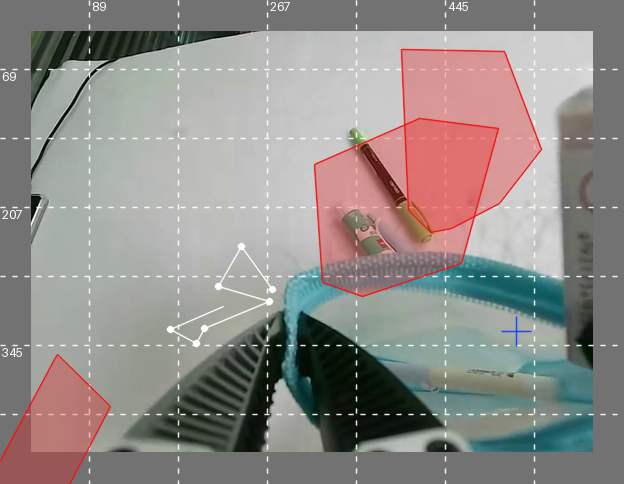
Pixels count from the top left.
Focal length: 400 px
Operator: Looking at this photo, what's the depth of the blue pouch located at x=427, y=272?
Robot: 16.1 cm.
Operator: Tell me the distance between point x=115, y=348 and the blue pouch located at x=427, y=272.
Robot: 25.1 cm.
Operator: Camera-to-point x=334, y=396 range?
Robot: 9.5 cm.
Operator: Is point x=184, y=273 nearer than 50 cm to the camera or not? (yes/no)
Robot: Yes.
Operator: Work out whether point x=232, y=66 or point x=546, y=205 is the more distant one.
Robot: Point x=232, y=66.
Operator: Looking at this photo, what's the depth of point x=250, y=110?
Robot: 32.4 cm.
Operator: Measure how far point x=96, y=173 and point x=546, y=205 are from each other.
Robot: 34.6 cm.
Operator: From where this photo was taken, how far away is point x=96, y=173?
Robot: 33.6 cm.
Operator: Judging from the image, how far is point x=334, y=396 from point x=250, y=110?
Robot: 27.3 cm.
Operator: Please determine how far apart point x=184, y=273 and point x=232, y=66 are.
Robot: 17.5 cm.
